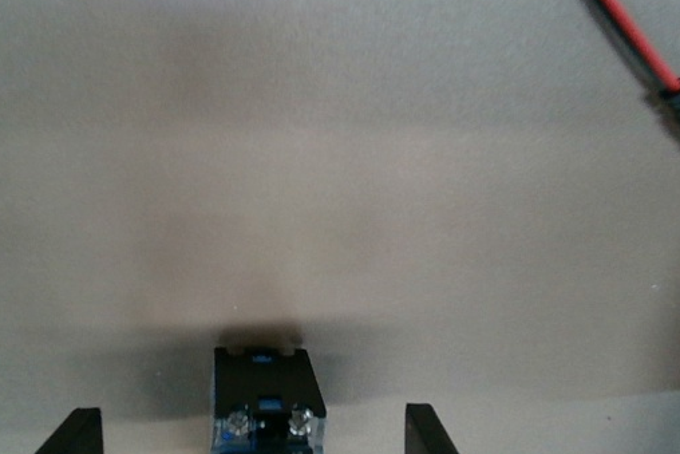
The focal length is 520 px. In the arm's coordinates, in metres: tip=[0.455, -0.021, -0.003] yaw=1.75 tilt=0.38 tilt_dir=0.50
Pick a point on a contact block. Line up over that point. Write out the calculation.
Contact block: pixel (263, 443)
Where the gripper would land: (256, 417)
Error right in the image ≈ 0.001 m
Error up in the image ≈ 0.015 m, after correcting for the viewing angle (in raw pixels, the point is below the landing spot)
Image right, in the arm's axes = (cos(yaw), sin(yaw)) = (cos(1.75), sin(1.75)) = (-0.178, 0.984)
Image up, in the arm's axes = (-sin(yaw), cos(yaw)) = (-0.984, -0.178)
Move = error right · image right + error up · image up = 0.001 · (-0.178, 0.984) + 0.015 · (-0.984, -0.178) = (-0.015, -0.002) m
Goal = tip + move = (0.455, -0.021) + (-0.015, -0.002) = (0.440, -0.023) m
Distance to move = √((-0.015)² + (-0.002)²) = 0.015 m
Lined up before moving (within 0.02 m)? 0.015 < 0.02, so yes
